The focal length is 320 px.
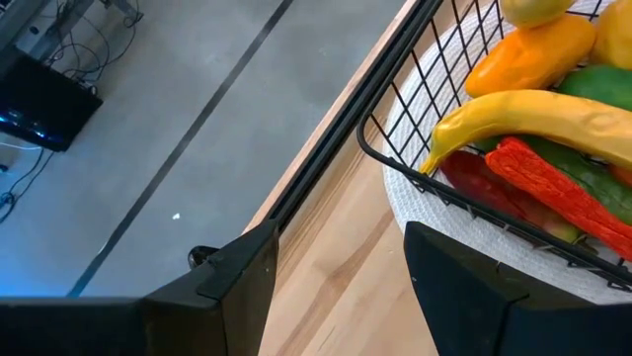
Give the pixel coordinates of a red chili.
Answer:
[563,193]

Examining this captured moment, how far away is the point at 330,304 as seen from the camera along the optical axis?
0.319 meters

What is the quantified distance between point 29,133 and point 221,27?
5.171 ft

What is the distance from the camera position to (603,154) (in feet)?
0.716

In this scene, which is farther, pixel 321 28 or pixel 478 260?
pixel 321 28

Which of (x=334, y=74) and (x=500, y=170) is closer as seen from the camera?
(x=500, y=170)

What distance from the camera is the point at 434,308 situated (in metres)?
0.086

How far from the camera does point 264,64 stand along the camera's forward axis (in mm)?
1771

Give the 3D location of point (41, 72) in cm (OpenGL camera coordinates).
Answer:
(-190.7, 74.5, -218.6)

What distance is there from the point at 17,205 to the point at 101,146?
2.840ft

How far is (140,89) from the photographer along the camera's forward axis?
7.229ft

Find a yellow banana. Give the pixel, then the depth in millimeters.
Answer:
[534,113], 234 millimeters

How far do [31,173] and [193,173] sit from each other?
66.03 inches

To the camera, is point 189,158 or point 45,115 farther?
point 45,115

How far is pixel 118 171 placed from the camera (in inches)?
78.98

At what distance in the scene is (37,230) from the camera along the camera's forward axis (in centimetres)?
214.2

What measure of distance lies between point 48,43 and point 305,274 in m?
3.326

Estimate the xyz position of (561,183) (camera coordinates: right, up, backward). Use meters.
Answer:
(0.173, -0.002, -0.225)

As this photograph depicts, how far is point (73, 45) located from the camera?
8.820 ft
